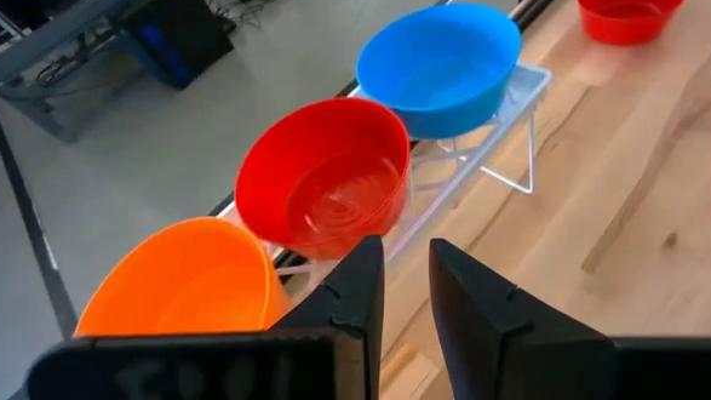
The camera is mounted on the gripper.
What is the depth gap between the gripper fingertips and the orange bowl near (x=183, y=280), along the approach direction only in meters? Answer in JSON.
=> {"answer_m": 0.119}
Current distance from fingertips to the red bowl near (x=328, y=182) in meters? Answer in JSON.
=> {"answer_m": 0.194}
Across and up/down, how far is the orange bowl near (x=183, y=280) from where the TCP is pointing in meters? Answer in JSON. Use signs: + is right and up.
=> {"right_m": -0.134, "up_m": -0.088}
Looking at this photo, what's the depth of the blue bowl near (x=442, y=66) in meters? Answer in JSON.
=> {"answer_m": 0.337}
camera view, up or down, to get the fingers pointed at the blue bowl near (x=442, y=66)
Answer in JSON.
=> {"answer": "up"}
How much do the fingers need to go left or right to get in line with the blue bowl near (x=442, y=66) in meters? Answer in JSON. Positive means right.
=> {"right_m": 0.048}
